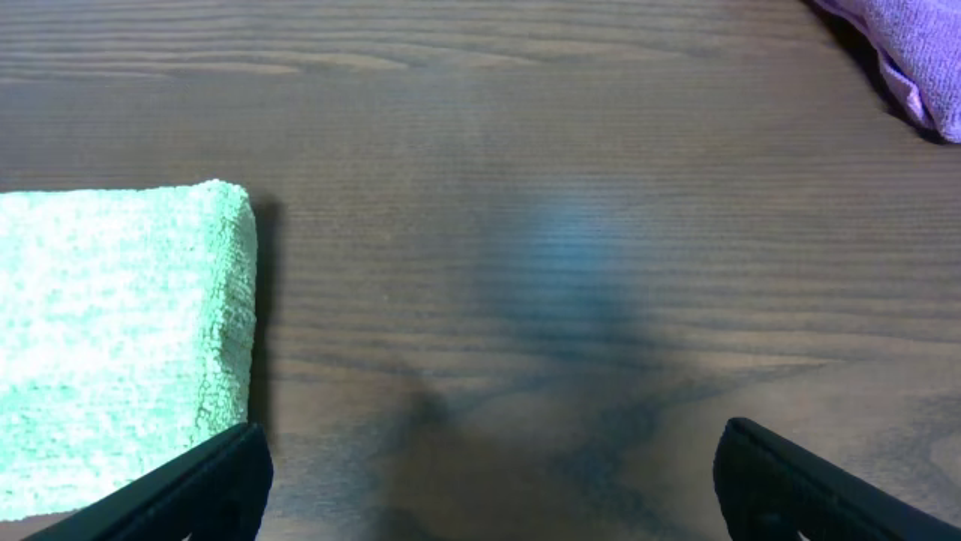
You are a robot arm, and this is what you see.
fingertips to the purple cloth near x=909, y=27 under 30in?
Yes.
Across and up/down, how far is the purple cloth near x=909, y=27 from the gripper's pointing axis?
8.1in to the right, 3.0in up.
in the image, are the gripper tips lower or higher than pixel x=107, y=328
Lower.
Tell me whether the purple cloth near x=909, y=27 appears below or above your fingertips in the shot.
Above.
